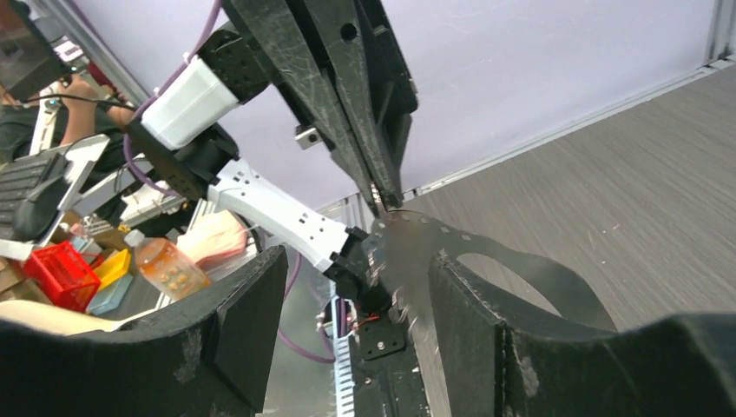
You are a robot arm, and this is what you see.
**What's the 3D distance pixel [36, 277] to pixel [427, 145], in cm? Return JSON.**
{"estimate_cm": 284}

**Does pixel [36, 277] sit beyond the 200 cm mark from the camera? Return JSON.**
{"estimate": true}

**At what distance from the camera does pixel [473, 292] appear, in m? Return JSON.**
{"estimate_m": 0.10}

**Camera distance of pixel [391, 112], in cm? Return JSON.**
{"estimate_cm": 21}

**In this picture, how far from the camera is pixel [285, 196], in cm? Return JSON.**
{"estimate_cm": 53}

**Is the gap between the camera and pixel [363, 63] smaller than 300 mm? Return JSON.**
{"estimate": true}

